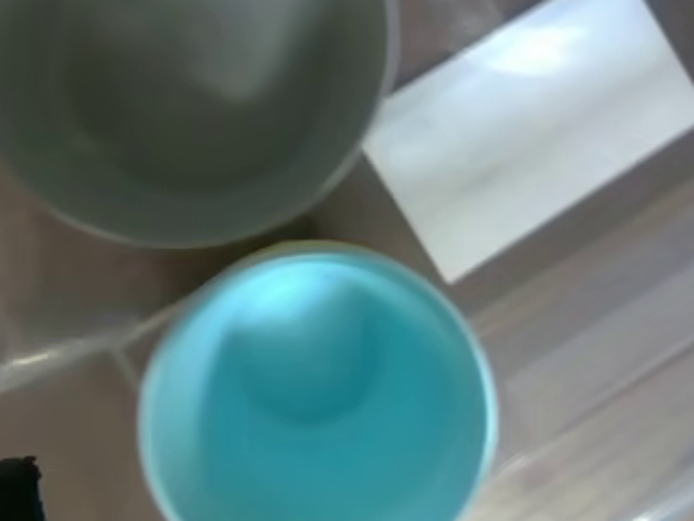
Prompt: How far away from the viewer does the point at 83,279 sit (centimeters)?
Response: Around 25.9 cm.

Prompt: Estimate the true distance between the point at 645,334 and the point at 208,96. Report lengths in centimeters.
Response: Close to 18.7 cm.

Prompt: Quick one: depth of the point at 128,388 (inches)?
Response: 10.3 in, roughly.

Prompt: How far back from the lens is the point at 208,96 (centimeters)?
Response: It's about 23.8 cm away.

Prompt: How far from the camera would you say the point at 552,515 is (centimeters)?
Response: It's roughly 27.4 cm from the lens.

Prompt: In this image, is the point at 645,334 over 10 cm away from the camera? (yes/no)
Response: yes

